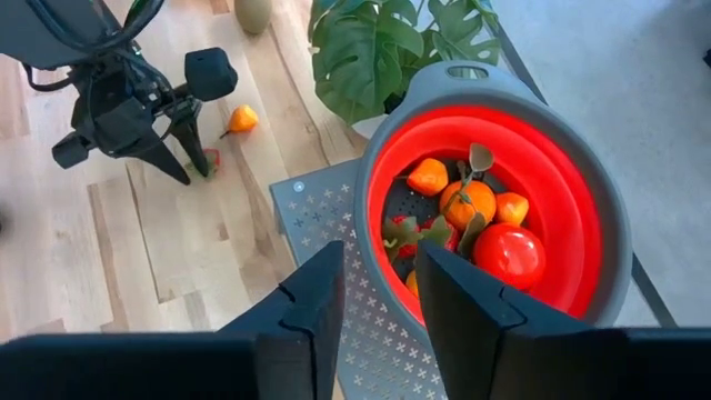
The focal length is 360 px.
Question: How far would my fingertips travel in a straight line to get to the red bowl at 534,168?
Answer: 24.1cm, roughly.

Question: distance gripper fingertips→the small orange fruit at 512,203?
Answer: The small orange fruit at 512,203 is 23.1cm away.

Question: what's the side-to-side gap from the fingers to the red strawberry at 406,251
Answer: Something like 2.9cm right.

Question: Still short of the red strawberry at 406,251 after the jaws advance 20cm straight ahead? True or false?
Answer: False.

